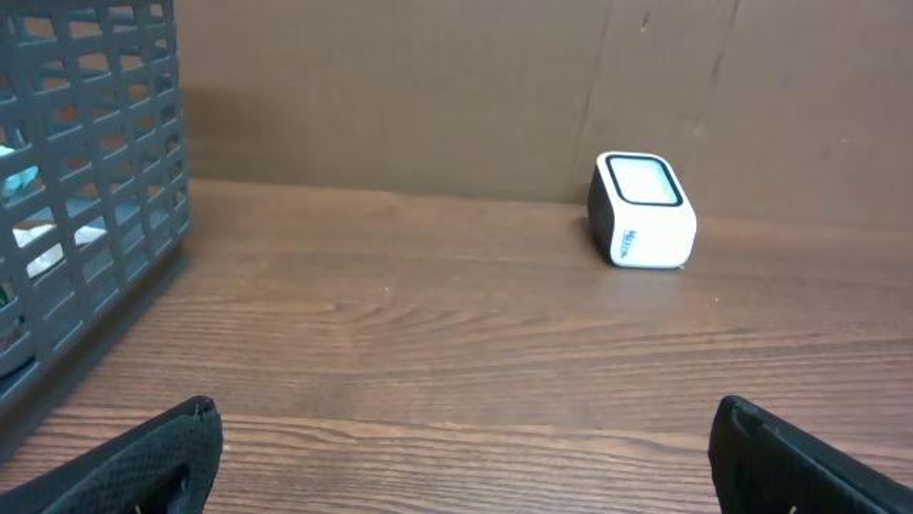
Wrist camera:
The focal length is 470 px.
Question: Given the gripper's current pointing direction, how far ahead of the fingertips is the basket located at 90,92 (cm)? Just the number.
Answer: 20.5

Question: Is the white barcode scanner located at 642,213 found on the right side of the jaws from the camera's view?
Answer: Yes

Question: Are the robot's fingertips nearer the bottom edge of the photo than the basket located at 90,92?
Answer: Yes

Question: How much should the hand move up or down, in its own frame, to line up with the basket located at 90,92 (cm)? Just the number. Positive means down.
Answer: -4.2

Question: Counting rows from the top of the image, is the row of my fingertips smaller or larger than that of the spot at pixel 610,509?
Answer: Smaller

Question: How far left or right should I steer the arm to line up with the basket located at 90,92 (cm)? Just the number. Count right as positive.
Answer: -20.9

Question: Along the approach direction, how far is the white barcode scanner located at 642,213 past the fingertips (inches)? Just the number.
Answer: 14.5

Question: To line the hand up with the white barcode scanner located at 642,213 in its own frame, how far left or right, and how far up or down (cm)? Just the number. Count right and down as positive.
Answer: [18.6, 9.3]

